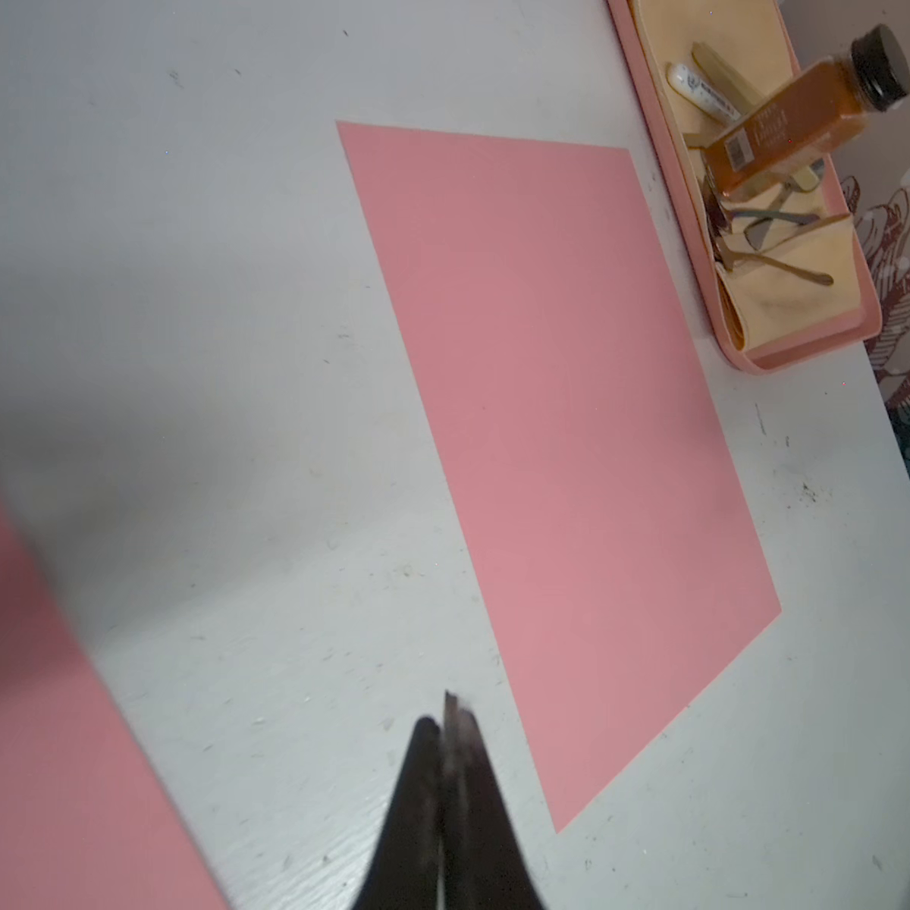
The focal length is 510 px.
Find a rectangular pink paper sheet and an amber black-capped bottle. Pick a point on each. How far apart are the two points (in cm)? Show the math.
Rectangular pink paper sheet: pixel (544, 327), depth ≈ 26.4 cm
Amber black-capped bottle: pixel (817, 111), depth ≈ 31.5 cm
Gap in the image plane ≈ 22.5 cm
Depth gap = 31.5 - 26.4 = 5.1 cm
Total distance = sqrt(gap in the image plane^2 + depth gap^2) = sqrt(22.5^2 + 5.1^2) = 23.1 cm
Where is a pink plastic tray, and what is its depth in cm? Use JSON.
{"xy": [851, 327], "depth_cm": 42.9}
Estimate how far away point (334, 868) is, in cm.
16.5
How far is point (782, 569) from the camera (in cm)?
33.3
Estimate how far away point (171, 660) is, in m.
0.154
